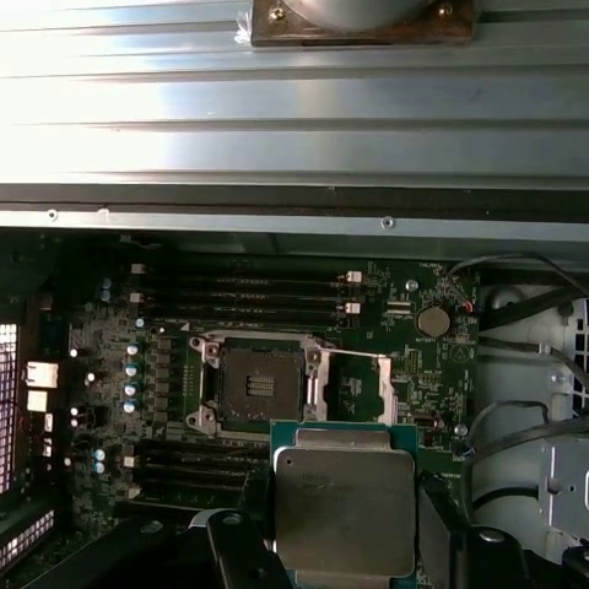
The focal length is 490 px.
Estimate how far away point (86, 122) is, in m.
0.379
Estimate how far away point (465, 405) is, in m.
0.319
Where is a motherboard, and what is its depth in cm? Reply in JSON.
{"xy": [196, 352], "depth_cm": 34.7}
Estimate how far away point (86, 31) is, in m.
0.383
